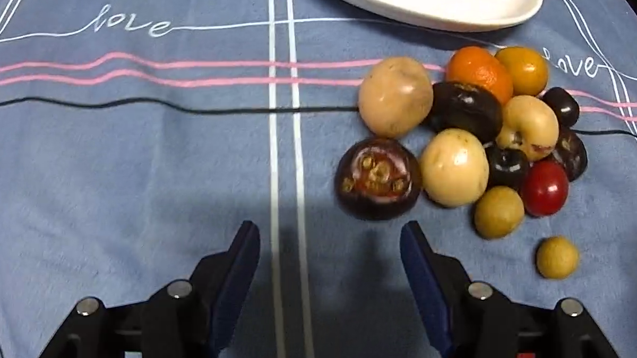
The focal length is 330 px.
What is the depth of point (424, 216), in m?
0.165
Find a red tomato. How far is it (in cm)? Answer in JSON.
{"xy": [545, 186], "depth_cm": 15.3}
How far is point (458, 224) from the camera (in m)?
0.164
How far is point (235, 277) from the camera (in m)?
0.087
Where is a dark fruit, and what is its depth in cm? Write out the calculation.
Pixel: (377, 179)
Opposite edges: (335, 179), (421, 179)
Apparent span = 421 - 335 = 86 px
Actual span: about 4.2 cm
Distance from the camera = focal length * actual span / apparent span = 330 * 4.2 / 86 = 16.1 cm
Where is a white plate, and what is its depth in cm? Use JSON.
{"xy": [462, 1], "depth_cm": 23.9}
